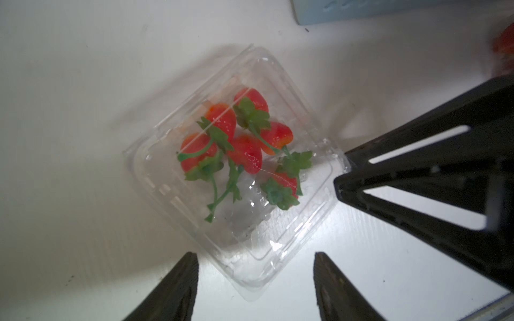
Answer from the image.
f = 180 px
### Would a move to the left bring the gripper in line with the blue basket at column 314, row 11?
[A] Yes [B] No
B

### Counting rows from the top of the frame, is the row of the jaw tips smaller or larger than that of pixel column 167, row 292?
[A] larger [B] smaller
B

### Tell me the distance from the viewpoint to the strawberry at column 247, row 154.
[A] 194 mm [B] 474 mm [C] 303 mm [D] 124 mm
D

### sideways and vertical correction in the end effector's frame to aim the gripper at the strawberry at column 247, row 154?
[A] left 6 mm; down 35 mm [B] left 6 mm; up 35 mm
B

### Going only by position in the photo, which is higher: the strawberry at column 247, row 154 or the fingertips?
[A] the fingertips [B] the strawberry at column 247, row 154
B

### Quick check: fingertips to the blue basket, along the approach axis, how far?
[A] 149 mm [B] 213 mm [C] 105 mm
C

